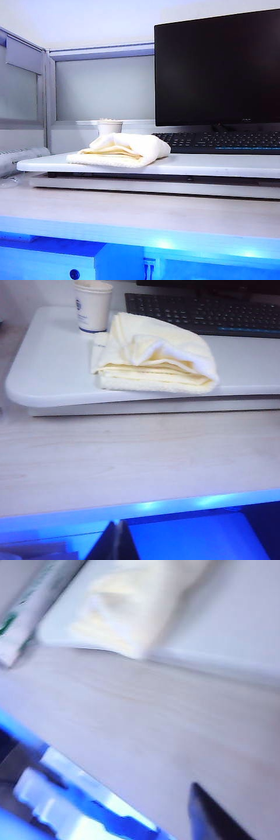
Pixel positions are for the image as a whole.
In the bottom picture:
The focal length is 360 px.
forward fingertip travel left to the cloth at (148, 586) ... 337 millimeters
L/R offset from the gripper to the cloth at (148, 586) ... 72 millimeters to the right
